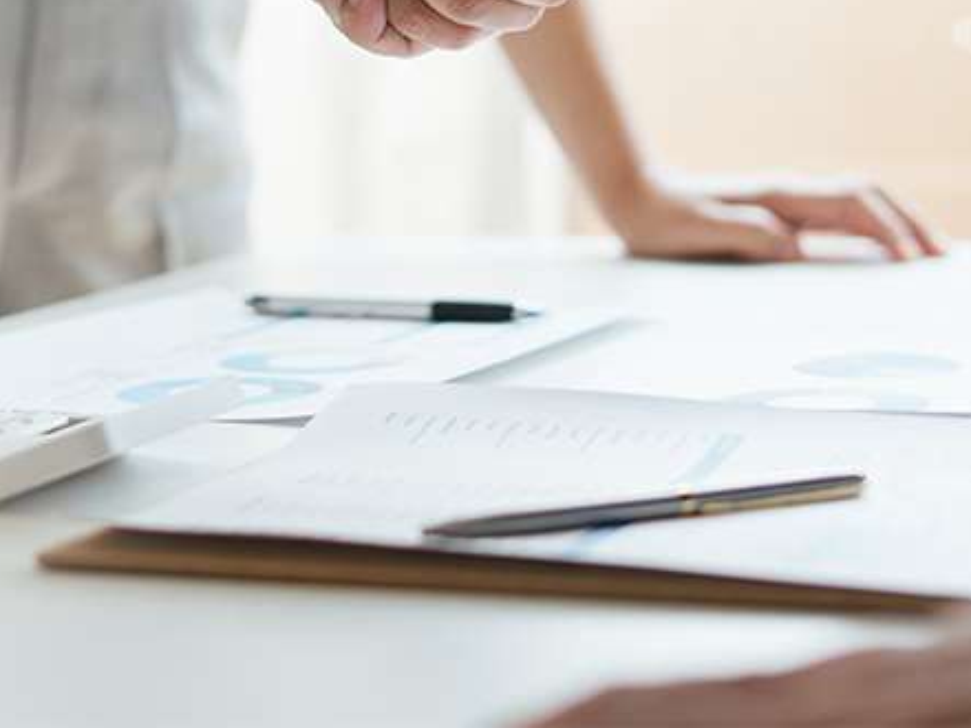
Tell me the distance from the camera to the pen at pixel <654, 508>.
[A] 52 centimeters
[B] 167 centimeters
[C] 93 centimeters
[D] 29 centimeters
C
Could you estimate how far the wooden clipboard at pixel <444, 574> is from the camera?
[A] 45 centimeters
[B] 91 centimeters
B
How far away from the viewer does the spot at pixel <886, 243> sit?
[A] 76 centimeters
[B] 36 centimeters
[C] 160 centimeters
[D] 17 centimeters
C
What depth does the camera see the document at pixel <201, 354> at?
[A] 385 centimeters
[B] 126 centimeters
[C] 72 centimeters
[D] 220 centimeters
B
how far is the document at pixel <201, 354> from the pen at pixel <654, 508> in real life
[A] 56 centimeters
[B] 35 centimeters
B
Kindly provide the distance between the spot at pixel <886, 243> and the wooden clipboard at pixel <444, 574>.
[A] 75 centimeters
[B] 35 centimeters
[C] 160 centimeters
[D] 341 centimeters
A
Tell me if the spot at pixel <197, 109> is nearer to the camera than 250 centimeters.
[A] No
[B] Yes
B
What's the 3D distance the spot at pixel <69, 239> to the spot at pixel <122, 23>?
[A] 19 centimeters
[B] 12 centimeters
B
